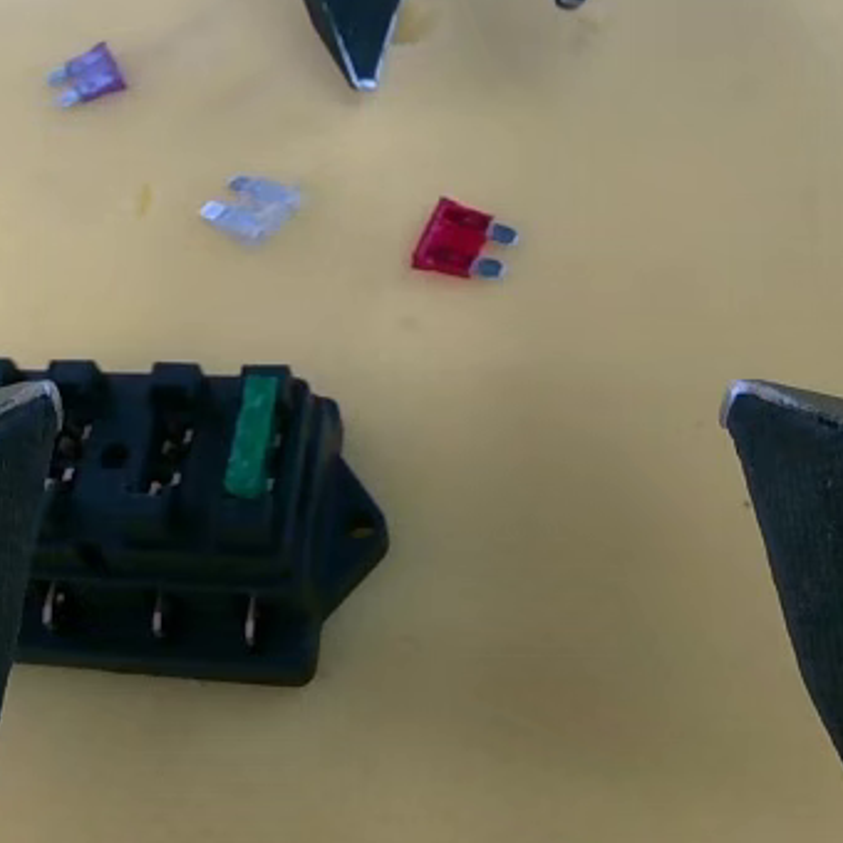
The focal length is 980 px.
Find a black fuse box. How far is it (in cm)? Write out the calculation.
Location: (209, 524)
Edge pixels: (168, 673), (176, 365)
Apparent size = √((176 − 168)² + (673 − 365)²) = 308 px
Real size ≈ 4.8 cm
Depth = focal length × real size ÷ apparent size = 980 × 4.8 ÷ 308 = 15.3 cm
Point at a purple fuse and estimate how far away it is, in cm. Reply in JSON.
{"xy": [92, 78], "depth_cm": 26.2}
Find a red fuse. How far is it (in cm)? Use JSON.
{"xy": [457, 234], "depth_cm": 21.3}
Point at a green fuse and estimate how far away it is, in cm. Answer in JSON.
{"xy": [254, 432], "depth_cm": 14.3}
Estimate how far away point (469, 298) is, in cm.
20.6
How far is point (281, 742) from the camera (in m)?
0.157
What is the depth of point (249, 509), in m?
0.138
